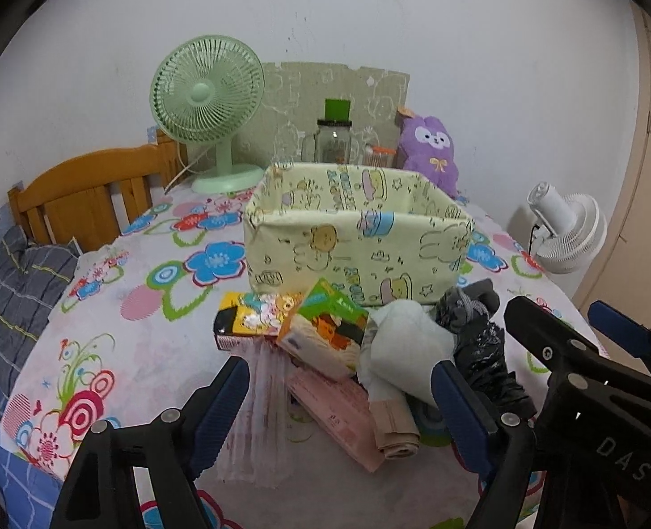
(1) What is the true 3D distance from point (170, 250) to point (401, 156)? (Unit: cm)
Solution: 55.4 centimeters
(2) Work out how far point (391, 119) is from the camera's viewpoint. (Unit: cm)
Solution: 61.9 centimeters
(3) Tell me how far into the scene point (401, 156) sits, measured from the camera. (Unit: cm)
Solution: 63.1 centimeters
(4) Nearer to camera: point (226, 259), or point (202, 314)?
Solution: point (202, 314)
